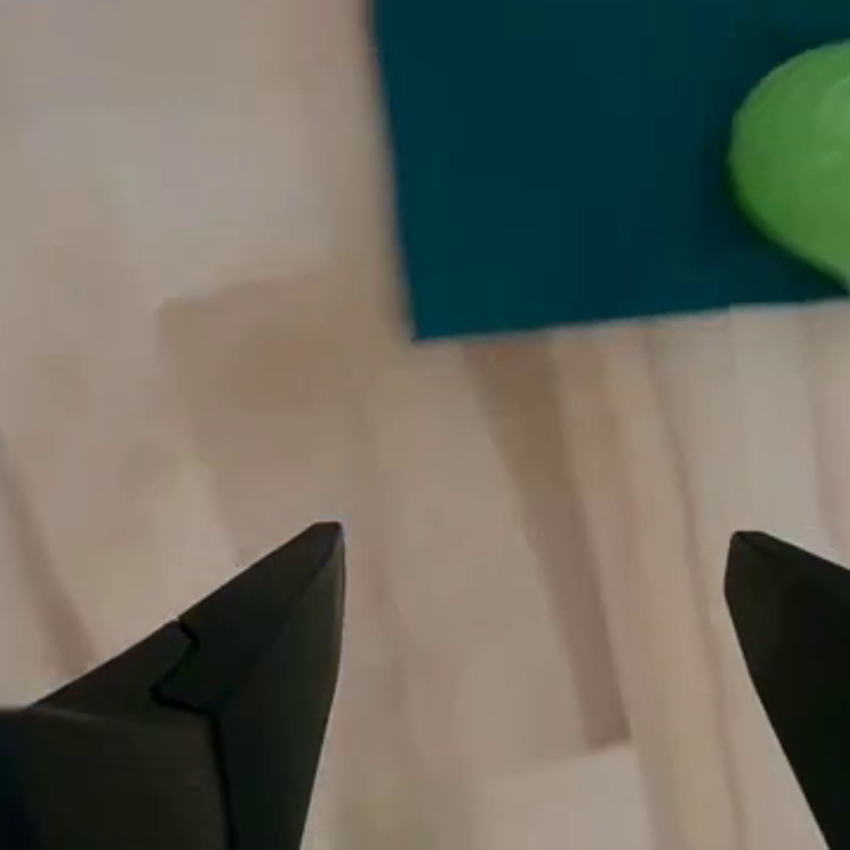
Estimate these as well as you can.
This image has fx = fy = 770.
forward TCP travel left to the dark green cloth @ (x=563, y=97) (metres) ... 0.095
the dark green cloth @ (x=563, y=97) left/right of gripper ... right
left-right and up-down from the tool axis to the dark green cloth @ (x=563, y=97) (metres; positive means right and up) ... [0.013, 0.065]
